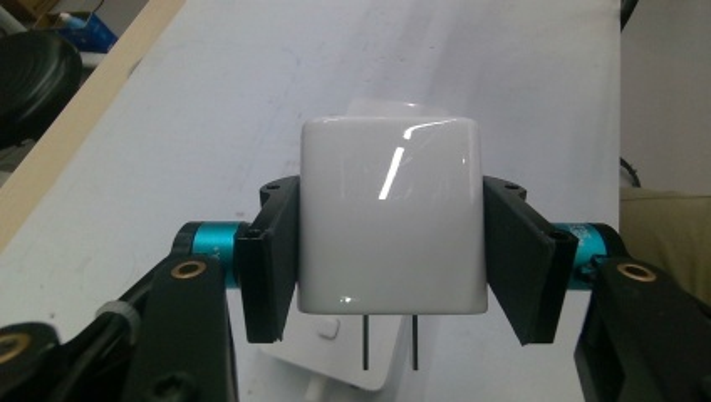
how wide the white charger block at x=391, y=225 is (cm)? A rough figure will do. 5
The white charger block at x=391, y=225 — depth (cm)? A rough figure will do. 10
